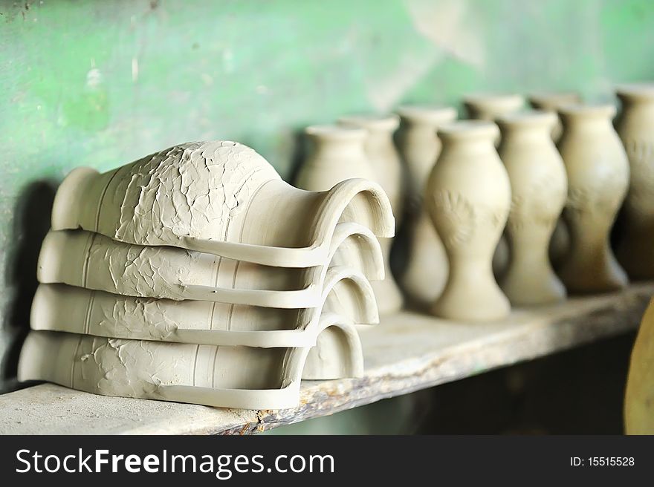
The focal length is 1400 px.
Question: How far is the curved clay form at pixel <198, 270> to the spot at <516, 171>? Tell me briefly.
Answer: Roughly 29.0 centimetres.

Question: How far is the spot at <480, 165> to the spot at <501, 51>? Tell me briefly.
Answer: Roughly 22.5 centimetres.

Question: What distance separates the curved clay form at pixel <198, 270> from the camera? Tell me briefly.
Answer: Somewhere near 85.6 centimetres.

